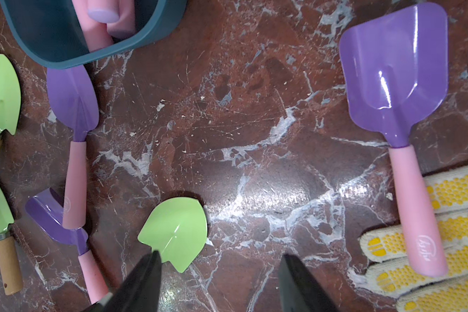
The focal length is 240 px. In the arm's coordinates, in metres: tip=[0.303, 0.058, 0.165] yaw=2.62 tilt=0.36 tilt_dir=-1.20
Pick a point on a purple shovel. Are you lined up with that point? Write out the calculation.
Purple shovel: pixel (393, 50)
Going straight down, the gripper lands at: (264, 142)
Offset right in the picture ≈ 0.096 m
Offset up in the picture ≈ 0.083 m
Picture right, in the arm's axes = (cos(yaw), sin(yaw)) = (cos(2.62), sin(2.62)) = (-0.867, 0.498)
Picture up, in the arm's axes = (-sin(yaw), cos(yaw)) = (-0.498, -0.867)
Move = offset right × picture right + offset up × picture up = 0.096 × (-0.867, 0.498) + 0.083 × (-0.498, -0.867) = (-0.125, -0.024) m
Goal = tip + move = (0.303, 0.058) + (-0.125, -0.024) = (0.178, 0.034) m
Distance to move = √((-0.125)² + (-0.024)²) = 0.127 m
Lined up (within 0.02 m)? 0.127 ≥ 0.02, so no
